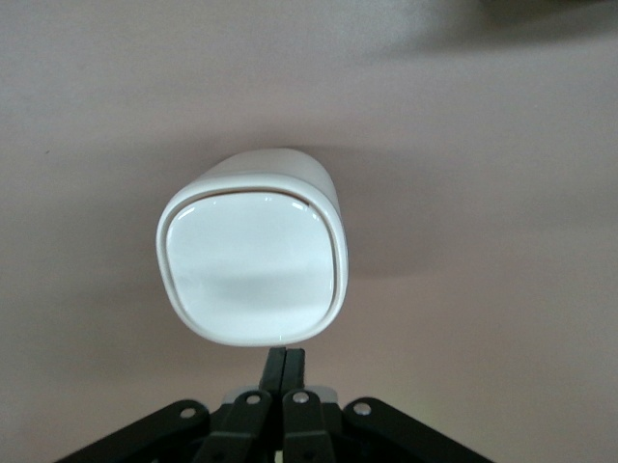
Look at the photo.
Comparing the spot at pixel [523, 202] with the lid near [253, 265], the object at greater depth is the spot at pixel [523, 202].
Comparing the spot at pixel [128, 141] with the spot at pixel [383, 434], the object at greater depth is the spot at pixel [128, 141].
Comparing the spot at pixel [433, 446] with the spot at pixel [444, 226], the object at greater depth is the spot at pixel [444, 226].
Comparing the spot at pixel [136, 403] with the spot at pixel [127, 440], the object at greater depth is the spot at pixel [136, 403].
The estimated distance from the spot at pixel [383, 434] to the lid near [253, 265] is 17 cm.
